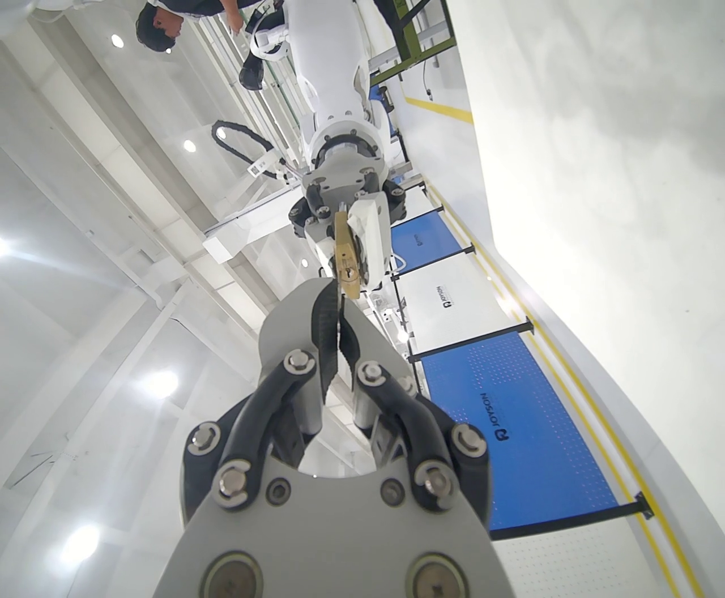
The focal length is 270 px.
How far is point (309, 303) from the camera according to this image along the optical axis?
0.361ft

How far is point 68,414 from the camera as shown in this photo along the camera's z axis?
6.734ft

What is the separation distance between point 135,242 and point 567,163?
382.9 centimetres

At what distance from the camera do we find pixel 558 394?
1.913 meters

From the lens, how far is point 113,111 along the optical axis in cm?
309.2

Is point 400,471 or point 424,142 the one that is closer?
point 400,471

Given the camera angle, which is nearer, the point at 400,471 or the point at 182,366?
the point at 400,471

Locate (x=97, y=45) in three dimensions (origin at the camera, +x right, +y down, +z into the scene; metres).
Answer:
(-3.082, -3.226, 2.930)

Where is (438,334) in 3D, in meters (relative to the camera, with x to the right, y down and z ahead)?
(0.986, 0.340, 2.775)

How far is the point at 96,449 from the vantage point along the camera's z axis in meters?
2.171

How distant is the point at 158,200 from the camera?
319.4 centimetres

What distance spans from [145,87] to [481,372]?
17.992ft

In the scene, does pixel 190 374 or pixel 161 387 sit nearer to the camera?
pixel 161 387

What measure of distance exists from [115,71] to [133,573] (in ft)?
18.578

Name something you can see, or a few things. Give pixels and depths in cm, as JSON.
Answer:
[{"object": "key", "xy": [339, 303], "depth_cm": 12.2}]

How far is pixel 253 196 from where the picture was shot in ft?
17.200

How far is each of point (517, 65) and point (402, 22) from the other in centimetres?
138.3

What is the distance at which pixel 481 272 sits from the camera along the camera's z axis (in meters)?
3.166
